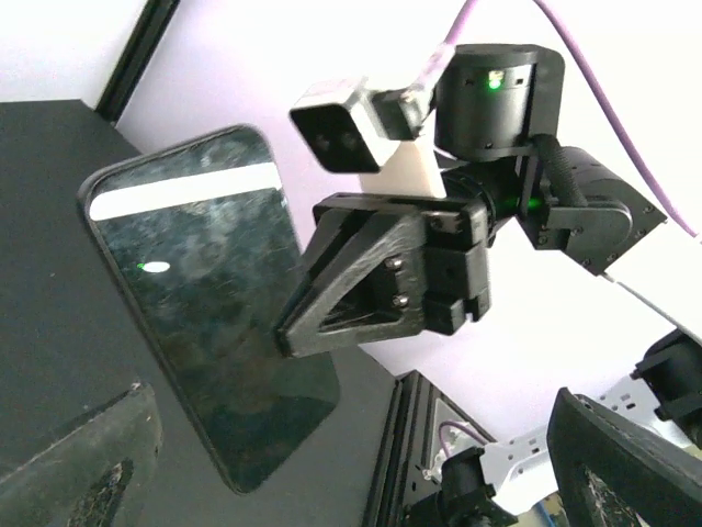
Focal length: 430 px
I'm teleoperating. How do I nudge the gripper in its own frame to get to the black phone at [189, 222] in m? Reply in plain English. 0.058m to the left, 0.021m up and 0.067m forward to reach the black phone.
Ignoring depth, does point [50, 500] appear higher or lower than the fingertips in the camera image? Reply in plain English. Point [50, 500] is lower in the camera image.
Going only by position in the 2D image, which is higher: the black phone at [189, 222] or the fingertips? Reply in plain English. The black phone at [189, 222] is higher in the 2D image.
